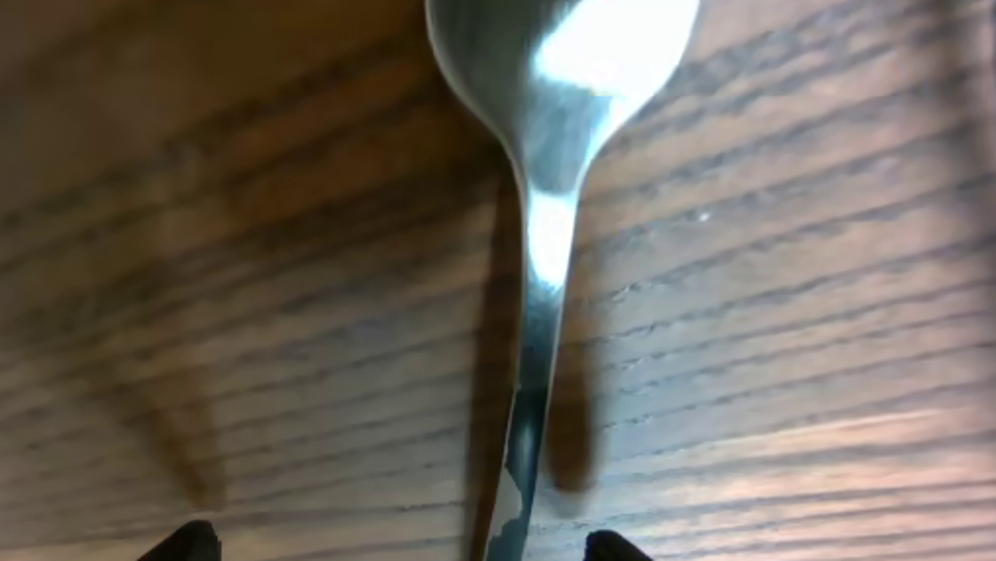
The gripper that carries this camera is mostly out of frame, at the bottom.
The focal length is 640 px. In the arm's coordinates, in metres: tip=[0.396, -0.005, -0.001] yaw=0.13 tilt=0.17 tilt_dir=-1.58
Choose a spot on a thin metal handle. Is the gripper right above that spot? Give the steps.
Thin metal handle: pixel (512, 532)
Where the gripper would land: (398, 510)
Offset right in the image ≈ 0.019 m
Offset up in the image ≈ -0.003 m
Image right, in the arm's axes = (cos(yaw), sin(yaw)) = (cos(0.13), sin(0.13)) = (0.992, 0.130)
Image up, in the arm's axes = (-sin(yaw), cos(yaw)) = (-0.130, 0.992)
Move = offset right · image right + offset up · image up = 0.019 · (0.992, 0.130) + (-0.003) · (-0.130, 0.992) = (0.019, -0.001) m
New position = tip + move = (0.396, -0.005) + (0.019, -0.001) = (0.415, -0.006) m
Distance to move = √(0.019² + (-0.001)²) = 0.019 m
Lined up (within 0.02 m)? 0.019 < 0.02, so yes
